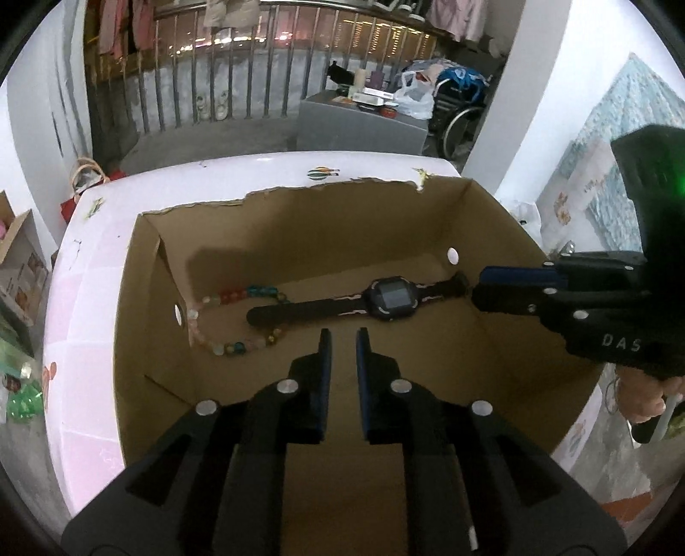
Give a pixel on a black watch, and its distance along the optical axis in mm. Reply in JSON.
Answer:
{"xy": [392, 300], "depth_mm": 241}

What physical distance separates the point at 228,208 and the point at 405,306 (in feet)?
0.570

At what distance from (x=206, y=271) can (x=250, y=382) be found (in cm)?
9.7

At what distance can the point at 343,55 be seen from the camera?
1.540m

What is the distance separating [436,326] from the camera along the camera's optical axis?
250 mm

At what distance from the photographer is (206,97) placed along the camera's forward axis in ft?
4.855

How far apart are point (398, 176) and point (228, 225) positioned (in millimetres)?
336

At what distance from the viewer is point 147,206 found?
0.962ft

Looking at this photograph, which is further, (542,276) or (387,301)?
(387,301)

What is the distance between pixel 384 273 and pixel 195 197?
0.276 metres

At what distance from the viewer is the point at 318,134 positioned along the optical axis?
102.8 centimetres

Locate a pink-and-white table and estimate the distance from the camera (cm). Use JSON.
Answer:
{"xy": [193, 180], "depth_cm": 34.2}

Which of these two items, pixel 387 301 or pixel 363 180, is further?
pixel 387 301

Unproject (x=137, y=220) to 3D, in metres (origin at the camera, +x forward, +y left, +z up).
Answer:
(0.127, 0.133, 0.034)

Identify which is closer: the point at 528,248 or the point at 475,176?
the point at 528,248

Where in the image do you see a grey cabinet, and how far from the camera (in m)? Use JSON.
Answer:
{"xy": [364, 124], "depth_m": 0.945}

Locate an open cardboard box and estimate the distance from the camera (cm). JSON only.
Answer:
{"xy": [343, 223], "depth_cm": 21.8}

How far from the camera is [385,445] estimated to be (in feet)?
0.565

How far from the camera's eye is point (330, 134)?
1.016 meters

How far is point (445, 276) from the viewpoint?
294 mm

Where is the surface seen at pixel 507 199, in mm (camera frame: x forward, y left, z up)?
(1162, -857, 390)
